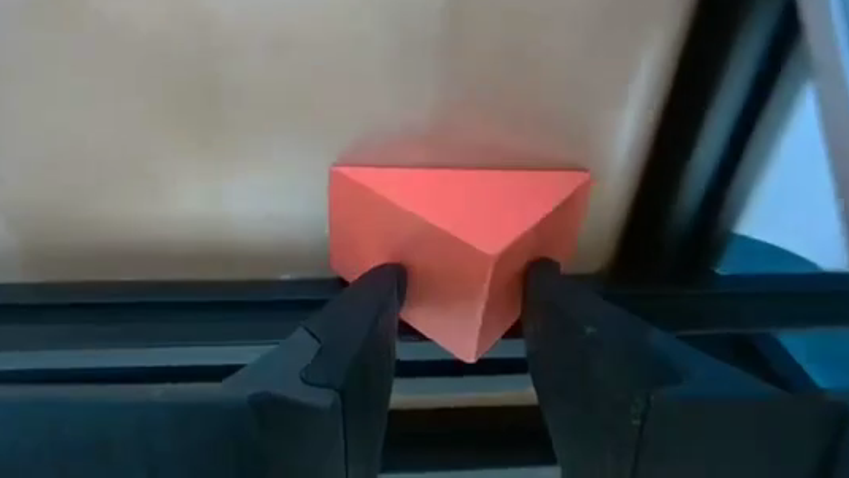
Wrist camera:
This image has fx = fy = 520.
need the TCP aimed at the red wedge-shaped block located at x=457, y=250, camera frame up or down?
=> up
